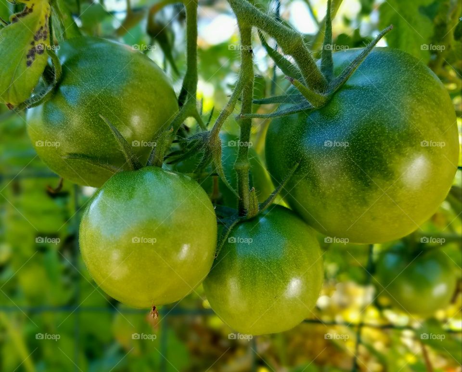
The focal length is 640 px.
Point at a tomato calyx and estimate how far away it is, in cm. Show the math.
Pixel: (129, 151)
Edge pixels: (63, 156), (168, 147)
Size in the image = sqrt((168 - 63)^2 + (156 - 147)^2) = 105 px
True size: about 4.1 cm
Distance = focal length * true size / size in the image = 640 * 4.1 / 105 = 25.0 cm
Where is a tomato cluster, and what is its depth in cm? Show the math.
Pixel: (273, 243)
Edge pixels: (44, 162), (443, 196)
Size in the image = sqrt((443 - 44)^2 + (196 - 162)^2) = 400 px
True size: about 16.1 cm
Distance = focal length * true size / size in the image = 640 * 16.1 / 400 = 25.8 cm
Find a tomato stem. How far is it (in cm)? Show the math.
Pixel: (245, 122)
Edge pixels: (242, 214), (247, 25)
Size in the image = sqrt((247 - 242)^2 + (214 - 25)^2) = 189 px
True size: about 7.9 cm
Distance = focal length * true size / size in the image = 640 * 7.9 / 189 = 26.8 cm
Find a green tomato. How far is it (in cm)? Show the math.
Pixel: (106, 97)
Edge pixels: (47, 165), (148, 59)
Size in the image = sqrt((148 - 47)^2 + (165 - 59)^2) = 146 px
True size: about 6.1 cm
Distance = focal length * true size / size in the image = 640 * 6.1 / 146 = 26.7 cm
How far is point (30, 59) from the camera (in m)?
0.238
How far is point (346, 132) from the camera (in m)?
0.253
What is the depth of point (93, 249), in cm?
23.1
